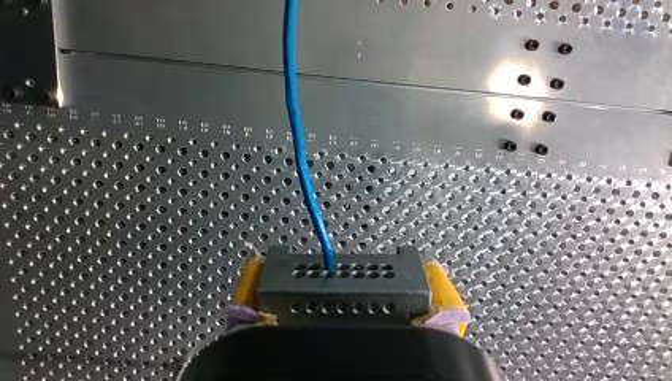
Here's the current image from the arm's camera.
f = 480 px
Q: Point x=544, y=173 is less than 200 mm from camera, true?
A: No.
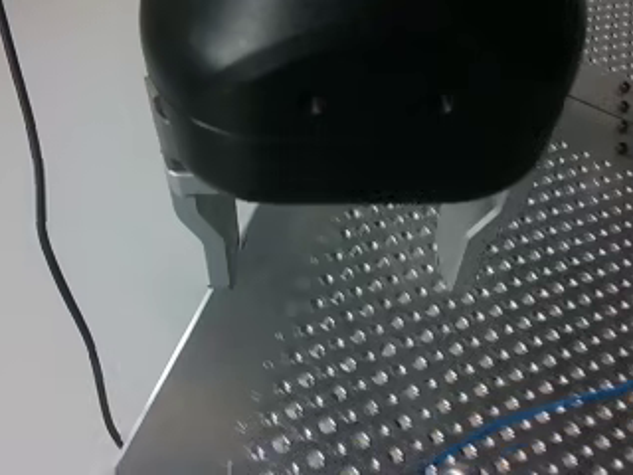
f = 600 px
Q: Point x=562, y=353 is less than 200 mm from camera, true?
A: No.
